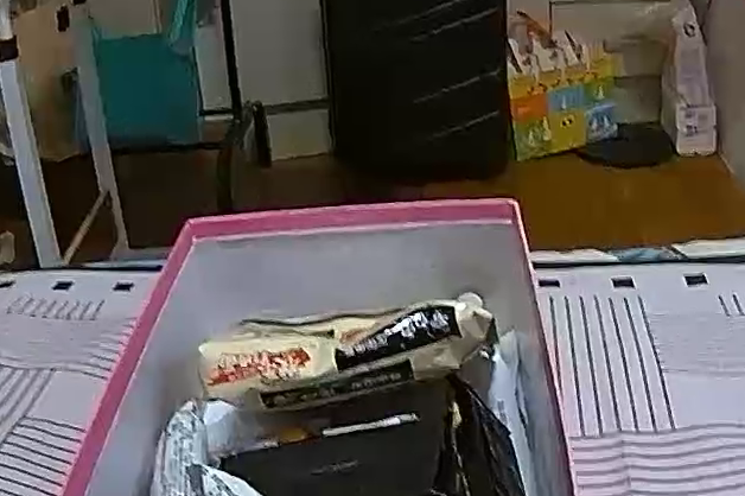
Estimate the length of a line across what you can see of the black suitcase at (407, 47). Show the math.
Actual span ≈ 36.1 cm
Endpoints: (323, 51), (507, 44)
Span in pixels = √((507 − 323)² + (51 − 44)²) = 184 px
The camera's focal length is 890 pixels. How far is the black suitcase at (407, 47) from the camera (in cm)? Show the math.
Distance from the camera = focal length × actual span / span in pixels = 890 × 36.1 / 184 = 174.6 cm
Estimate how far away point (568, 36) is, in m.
1.91
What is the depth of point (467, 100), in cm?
174.9
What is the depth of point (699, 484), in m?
0.47
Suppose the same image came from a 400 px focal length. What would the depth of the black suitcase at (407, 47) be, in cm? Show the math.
Distance from the camera = focal length × actual span / span in pixels = 400 × 36.1 / 184 = 78.5 cm
